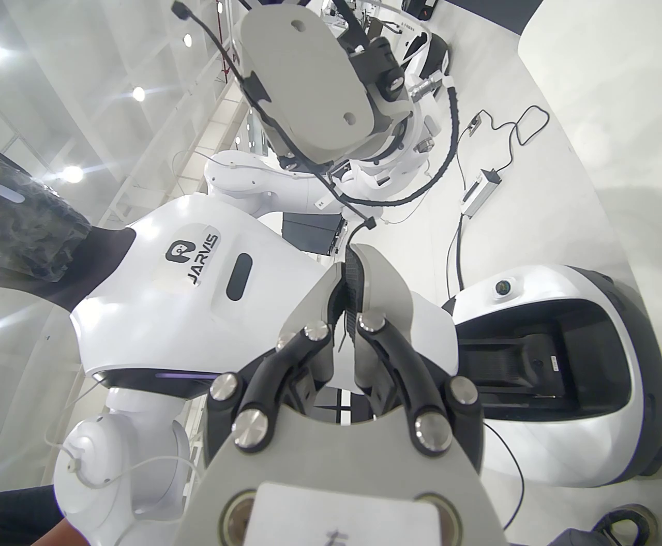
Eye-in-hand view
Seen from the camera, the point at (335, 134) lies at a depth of 94 millimetres.
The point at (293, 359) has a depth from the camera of 76 millimetres.
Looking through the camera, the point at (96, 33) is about 2683 millimetres away.
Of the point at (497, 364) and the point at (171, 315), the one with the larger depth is the point at (497, 364).
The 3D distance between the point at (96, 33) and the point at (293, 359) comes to 5078 millimetres.
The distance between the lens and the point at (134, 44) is 3299 millimetres.
